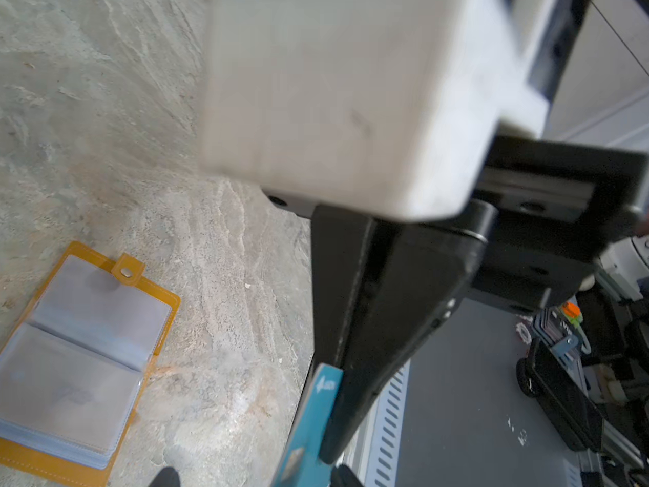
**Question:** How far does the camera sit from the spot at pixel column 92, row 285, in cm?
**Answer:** It's about 25.3 centimetres away.

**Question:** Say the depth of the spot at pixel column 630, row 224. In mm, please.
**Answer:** Around 100 millimetres.

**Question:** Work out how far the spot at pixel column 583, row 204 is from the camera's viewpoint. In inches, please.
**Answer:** Its depth is about 4.1 inches.

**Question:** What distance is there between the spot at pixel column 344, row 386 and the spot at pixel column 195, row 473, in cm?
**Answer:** 21.8 centimetres or so.

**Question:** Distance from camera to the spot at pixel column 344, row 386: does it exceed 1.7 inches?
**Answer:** yes

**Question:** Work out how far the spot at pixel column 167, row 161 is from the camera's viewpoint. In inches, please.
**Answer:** Approximately 14.8 inches.

